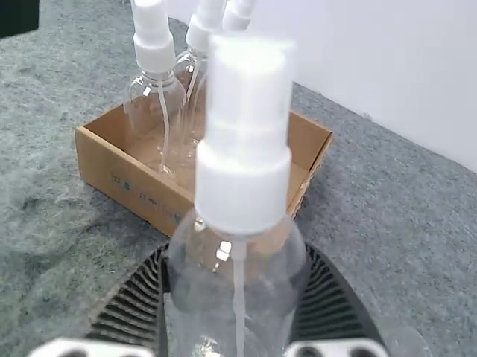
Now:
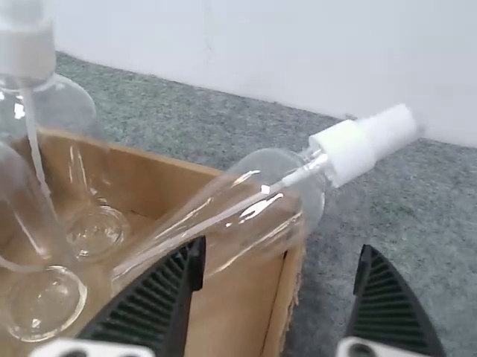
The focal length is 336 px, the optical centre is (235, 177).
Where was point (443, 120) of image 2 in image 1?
[426, 132]
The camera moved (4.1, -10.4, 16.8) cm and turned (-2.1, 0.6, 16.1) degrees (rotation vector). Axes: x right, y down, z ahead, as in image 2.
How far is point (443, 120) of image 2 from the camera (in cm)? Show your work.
In image 1: (426, 132)
Lens distortion: small
Without the rotation = (426, 132) rotated by (2.1, -0.6, -16.1) degrees = (401, 69)
Parallax in y = 69 − 120 = -51 px
Pixels from centre = 69 − 177 = -108 px
Depth = (focal length × move down − pixels from centre × move ahead) / parallax = (336 × (-10.4) − (-108) × 16.8) / (-51) = (-3494.4 − (-1814.4)) / (-51) = -1680 / (-51) = 32.9 cm
